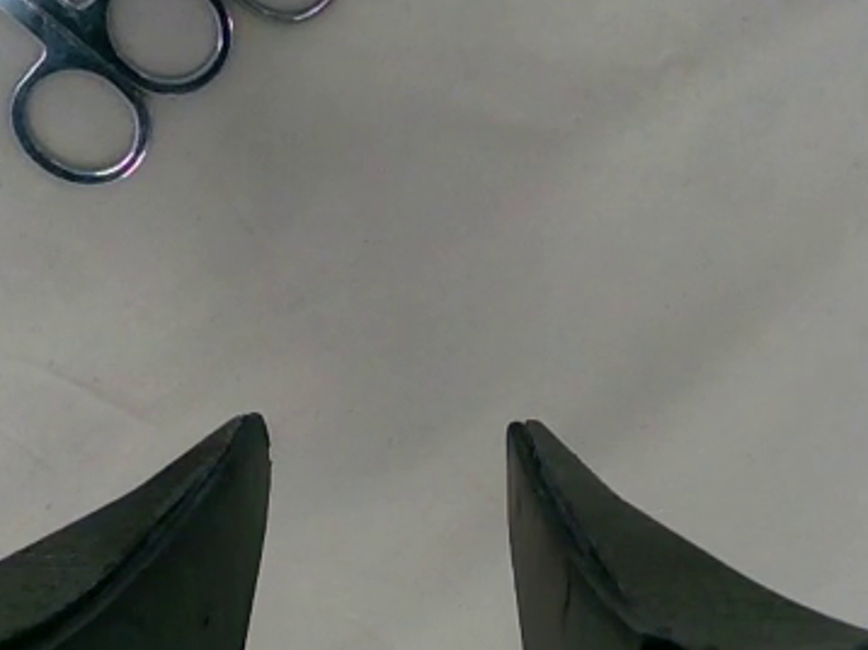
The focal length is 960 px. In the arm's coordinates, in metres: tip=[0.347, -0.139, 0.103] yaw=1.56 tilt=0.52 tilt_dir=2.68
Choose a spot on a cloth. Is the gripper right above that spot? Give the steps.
Cloth: at (747, 141)
Where the gripper would land: (319, 256)
Offset right in the image ~ 0.109 m
Offset up in the image ~ 0.021 m
Image right, in the arm's axes = (cos(yaw), sin(yaw)) = (cos(1.56), sin(1.56)) = (0.011, 1.000)
Image up, in the arm's axes = (-sin(yaw), cos(yaw)) = (-1.000, 0.011)
Move = offset right * image right + offset up * image up = 0.109 * (0.011, 1.000) + 0.021 * (-1.000, 0.011) = (-0.020, 0.109) m
Target = tip + move = (0.347, -0.139) + (-0.020, 0.109) = (0.327, -0.030) m
Distance to move = sqrt((-0.020)**2 + 0.109**2) = 0.111 m
Lined up (within 0.02 m)? 0.111 >= 0.02, so no
